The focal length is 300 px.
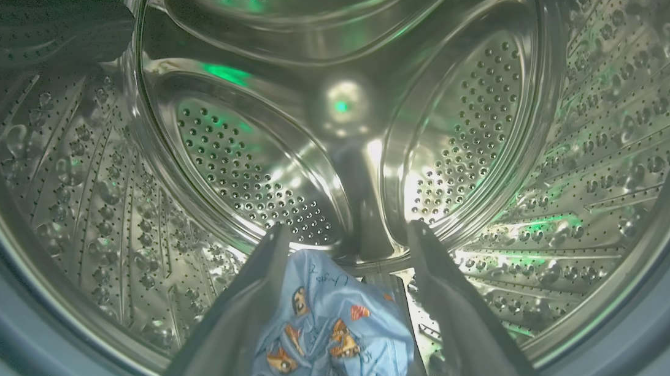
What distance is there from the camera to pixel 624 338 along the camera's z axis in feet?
0.368

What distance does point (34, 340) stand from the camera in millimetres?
139

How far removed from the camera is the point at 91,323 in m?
0.157

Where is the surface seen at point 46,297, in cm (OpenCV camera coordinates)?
(-14.1, 5.4, 14.9)

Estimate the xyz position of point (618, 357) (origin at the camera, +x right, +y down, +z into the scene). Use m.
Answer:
(0.120, 0.072, 0.111)

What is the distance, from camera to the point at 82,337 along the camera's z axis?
0.504 ft

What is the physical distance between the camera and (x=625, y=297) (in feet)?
0.387

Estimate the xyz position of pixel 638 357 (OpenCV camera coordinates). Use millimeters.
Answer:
(122, 68, 104)

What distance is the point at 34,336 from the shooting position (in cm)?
14.0

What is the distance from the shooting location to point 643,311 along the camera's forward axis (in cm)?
10.9

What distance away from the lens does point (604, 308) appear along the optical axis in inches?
4.93

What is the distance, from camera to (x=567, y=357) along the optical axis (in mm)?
129
